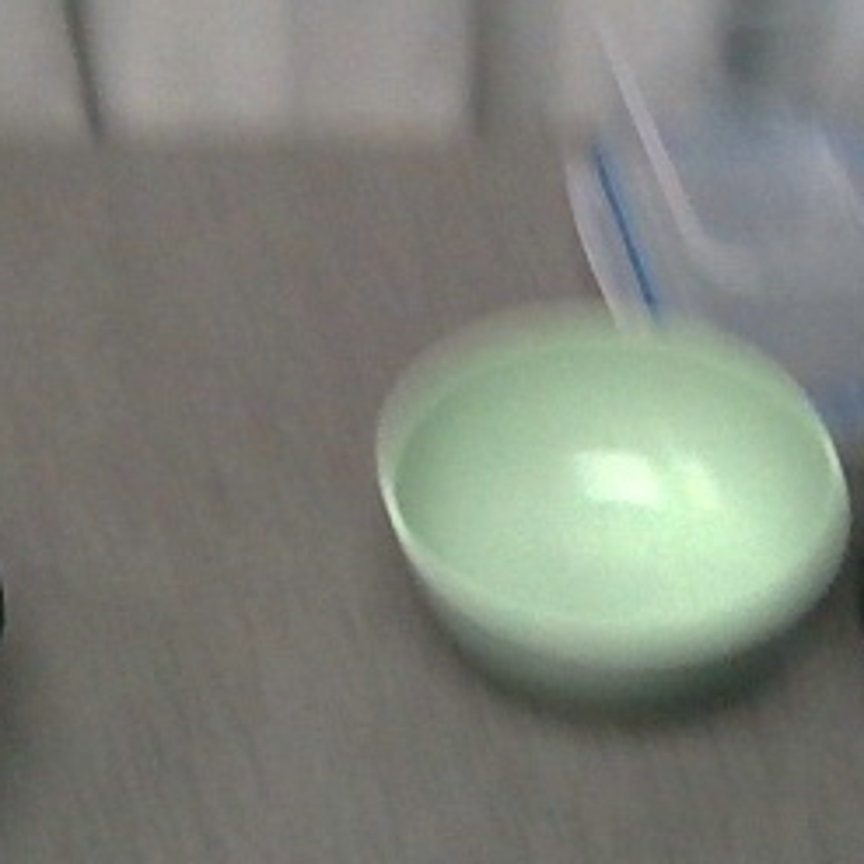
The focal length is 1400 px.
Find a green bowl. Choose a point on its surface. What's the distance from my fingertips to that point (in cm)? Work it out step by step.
Where the fingertips would meet: at (544, 550), depth ≈ 10.0 cm
Green bowl: at (617, 498), depth ≈ 44.8 cm
Forward = object depth - fingertip depth = 44.8 - 10.0 = 34.8 cm
Right of the fingertips ≈ 5.1 cm
Down from the fingertips ≈ 6.1 cm
Distance = sqrt(forward^2 + right^2 + down^2) = sqrt(34.8^2 + 5.1^2 + 6.1^2) = 35.7 cm
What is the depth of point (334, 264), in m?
0.578
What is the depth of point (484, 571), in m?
0.429
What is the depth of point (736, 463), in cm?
43.8
